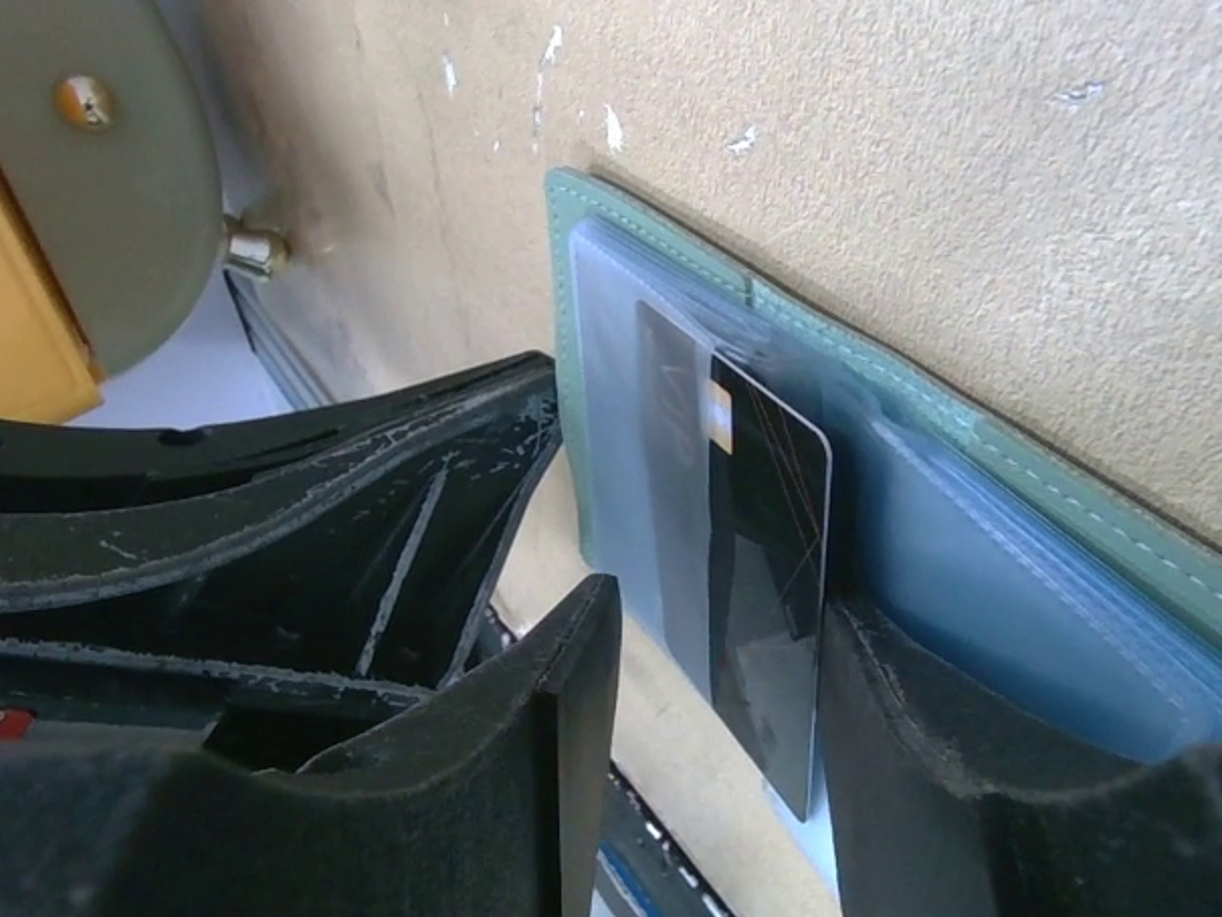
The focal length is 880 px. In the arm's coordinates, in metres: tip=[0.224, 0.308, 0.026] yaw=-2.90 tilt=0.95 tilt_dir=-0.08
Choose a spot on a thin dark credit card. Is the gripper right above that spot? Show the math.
Thin dark credit card: pixel (770, 459)
Where the gripper would land: (739, 577)
Gap right in the picture ≈ 0.007 m
Gap up in the picture ≈ 0.028 m
Picture right, in the arm's axes = (cos(yaw), sin(yaw)) = (cos(-2.90), sin(-2.90)) = (-0.971, -0.239)
Picture up, in the arm's axes = (-sin(yaw), cos(yaw)) = (0.239, -0.971)
Move = gap right × picture right + gap up × picture up = 0.007 × (-0.971, -0.239) + 0.028 × (0.239, -0.971) = (0.000, -0.029) m
Target = tip + move = (0.224, 0.308) + (0.000, -0.029) = (0.224, 0.279) m
Distance to move = √(0.000² + (-0.029)²) = 0.029 m
Lined up (within 0.02 m)? 0.029 ≥ 0.02, so no
